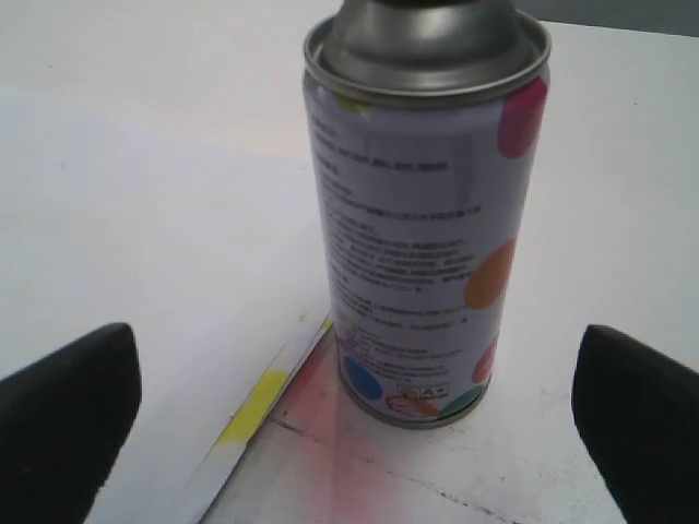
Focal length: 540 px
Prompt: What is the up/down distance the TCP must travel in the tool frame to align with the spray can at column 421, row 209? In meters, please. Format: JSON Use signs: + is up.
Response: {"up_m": 0.037}

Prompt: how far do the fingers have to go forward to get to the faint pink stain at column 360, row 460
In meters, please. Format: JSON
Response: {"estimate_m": 0.048}

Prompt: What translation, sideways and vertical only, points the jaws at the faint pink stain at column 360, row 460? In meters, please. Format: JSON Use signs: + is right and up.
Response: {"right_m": 0.003, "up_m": -0.063}

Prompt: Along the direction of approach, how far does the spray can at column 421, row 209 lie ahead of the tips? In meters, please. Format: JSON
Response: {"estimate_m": 0.019}

